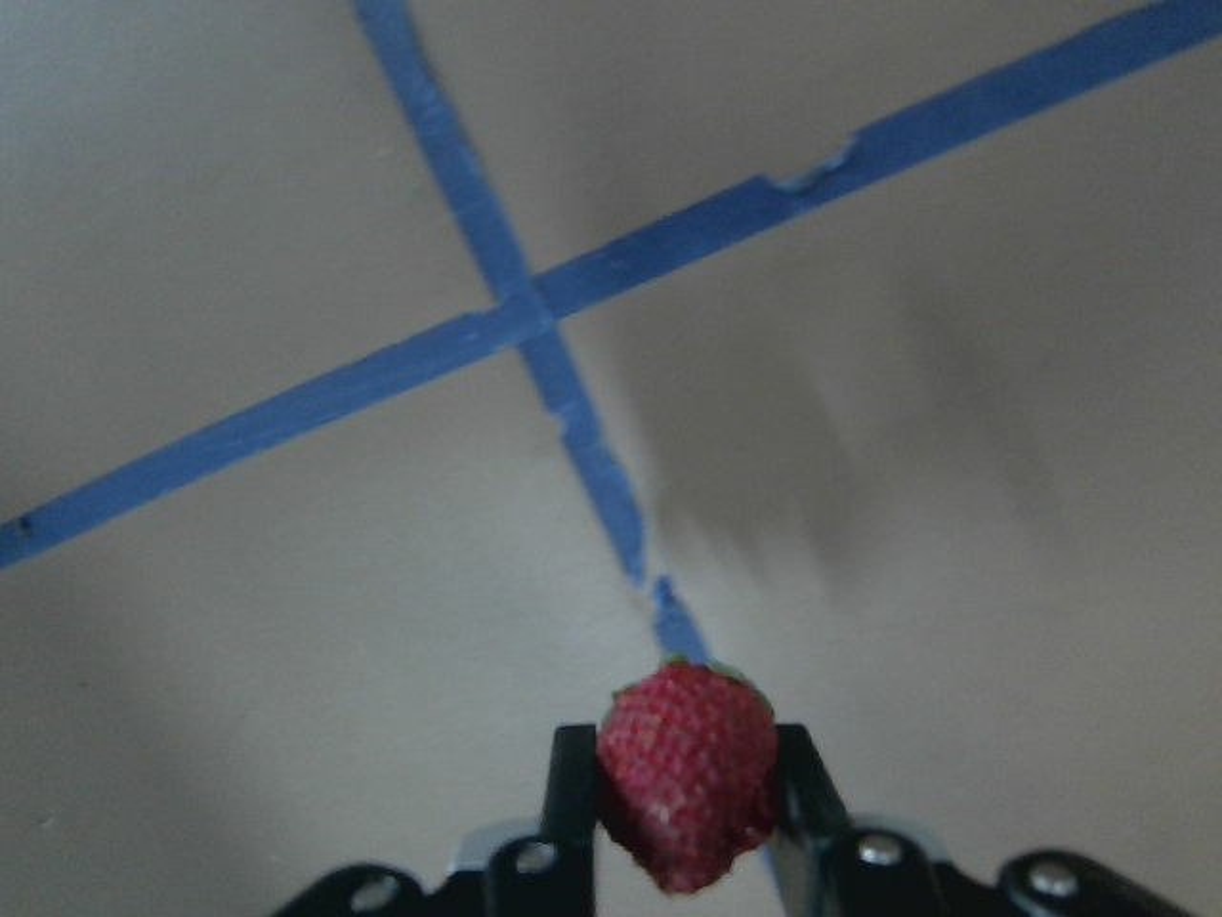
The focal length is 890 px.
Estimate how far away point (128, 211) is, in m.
0.184
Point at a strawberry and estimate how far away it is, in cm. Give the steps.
Location: (690, 734)
Endpoints: (604, 776), (774, 776)
Apparent size = 774 - 604 = 170 px
Actual size ~ 2.7 cm
Depth = focal length * actual size / apparent size = 890 * 2.7 / 170 = 14.1 cm
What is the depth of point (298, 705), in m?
0.216
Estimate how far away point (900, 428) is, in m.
0.174
